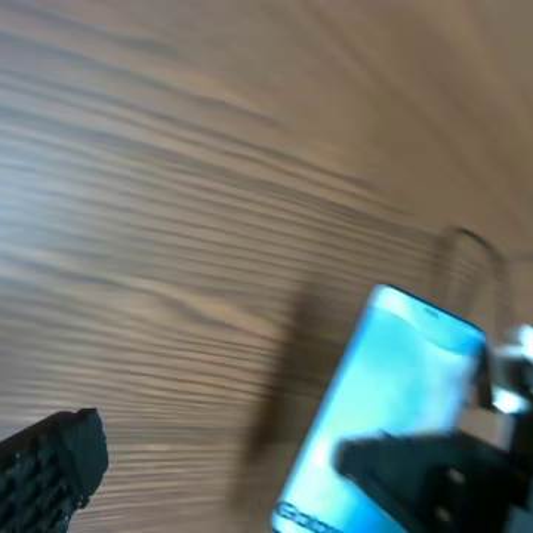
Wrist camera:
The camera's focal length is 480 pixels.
1. my fingertips and the phone near (397, 393): how far apart?
About 0.204 meters.
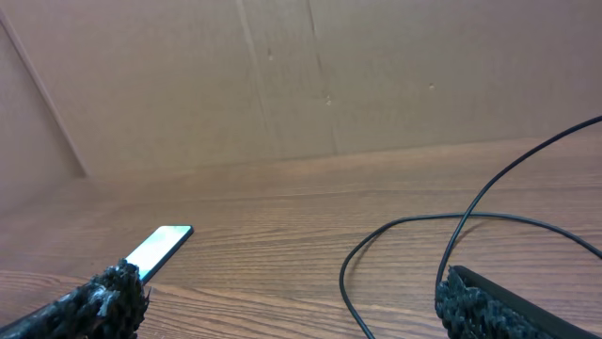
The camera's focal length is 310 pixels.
2. my fingertips and the phone near (151, 254): how far apart?
About 0.441 meters.
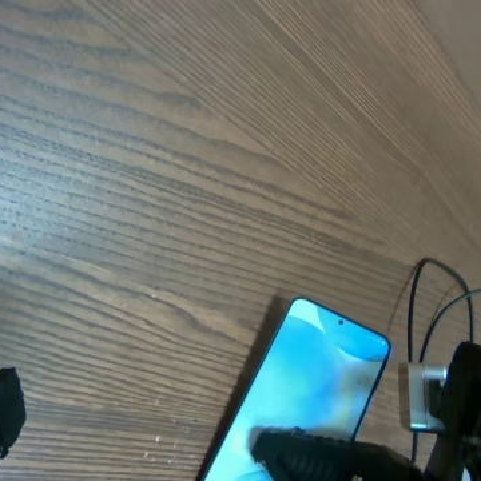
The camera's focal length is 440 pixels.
3. my fingertips and the phone near (318, 374): how far apart?
About 0.248 meters.
